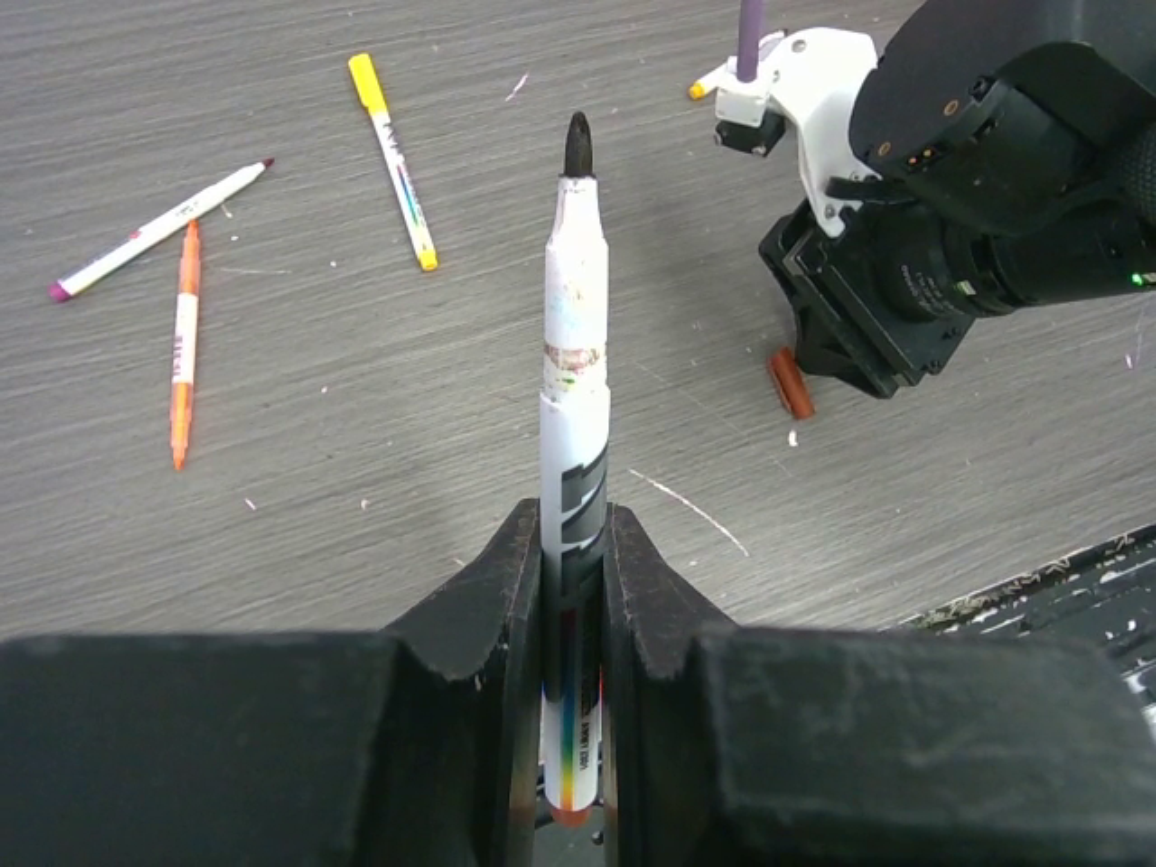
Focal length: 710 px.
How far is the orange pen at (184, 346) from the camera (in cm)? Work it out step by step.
True span ~ 13.7 cm
Endpoints: (178, 470), (192, 221)
Span in pixels = sqrt((192 - 178)**2 + (470 - 221)**2) = 249 px
Depth = focal length * true span / span in pixels = 710 * 13.7 / 249 = 39.1 cm
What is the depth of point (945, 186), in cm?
20.8
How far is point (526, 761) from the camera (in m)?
0.093
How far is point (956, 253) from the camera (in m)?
0.262
